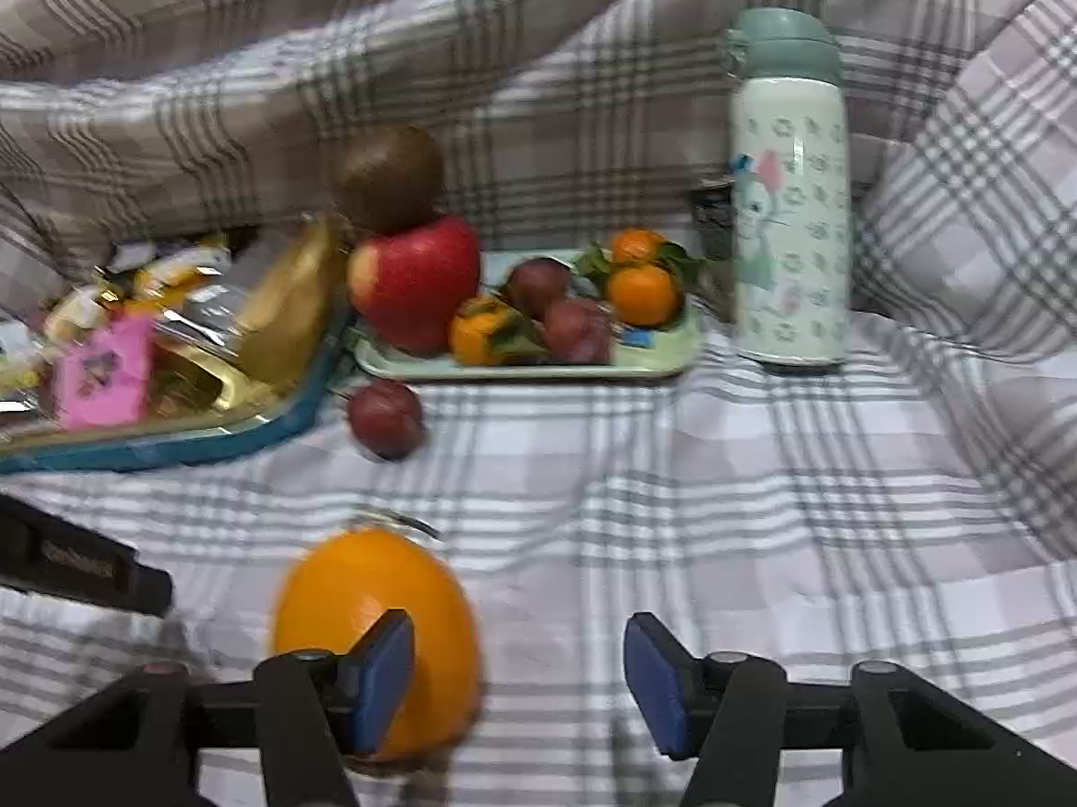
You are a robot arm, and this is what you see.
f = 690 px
From this photo, how wide is the dark round fruit near <387, 423> (centimeters)? Reply in plain English. Close to 3.9 centimetres.
Would a 2.2 centimetres slot accommodate the orange near <642, 295> widthwise? True or false? false
Which is at less depth: the dark round fruit near <387, 423> or the orange near <642, 295>? Reply in plain English. Should be the dark round fruit.
Determine the distance from the tray near <672, 348> to the brown fuzzy kiwi near <393, 166>. I need it in centimeters. Reply in plain English. Just about 17.6 centimetres.
